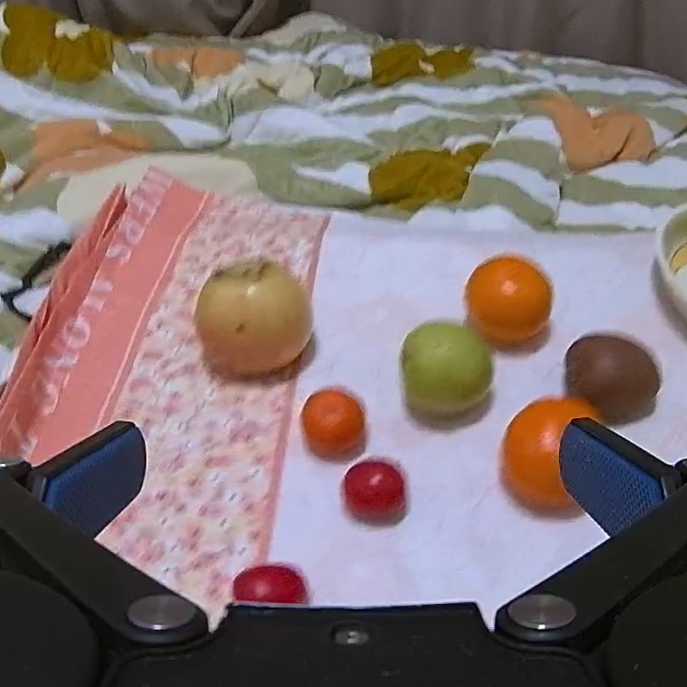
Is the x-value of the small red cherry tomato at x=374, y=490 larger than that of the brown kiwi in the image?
no
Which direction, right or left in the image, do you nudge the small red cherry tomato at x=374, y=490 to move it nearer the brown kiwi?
right
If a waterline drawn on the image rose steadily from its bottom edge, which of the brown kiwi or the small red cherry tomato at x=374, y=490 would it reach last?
the brown kiwi
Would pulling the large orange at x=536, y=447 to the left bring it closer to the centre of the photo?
yes
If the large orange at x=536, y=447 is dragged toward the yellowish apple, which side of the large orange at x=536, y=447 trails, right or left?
right
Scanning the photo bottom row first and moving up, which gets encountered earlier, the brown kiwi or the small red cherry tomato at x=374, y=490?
the small red cherry tomato
